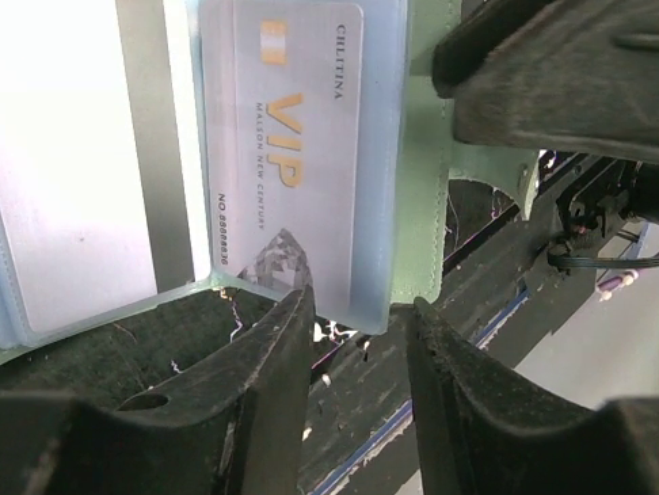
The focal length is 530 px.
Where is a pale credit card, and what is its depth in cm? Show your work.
Position in the image: (285, 179)
Edge pixels: (271, 289), (284, 1)
Apparent span = sqrt((284 - 271)^2 + (289 - 1)^2) = 288 px
Physical span: about 8.2 cm
Distance = focal length * physical span / apparent span = 530 * 8.2 / 288 = 15.1 cm
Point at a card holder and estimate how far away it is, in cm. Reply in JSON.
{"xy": [80, 141], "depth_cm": 13.6}
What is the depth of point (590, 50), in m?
0.101
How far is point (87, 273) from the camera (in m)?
0.147
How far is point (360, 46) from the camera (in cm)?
12.7
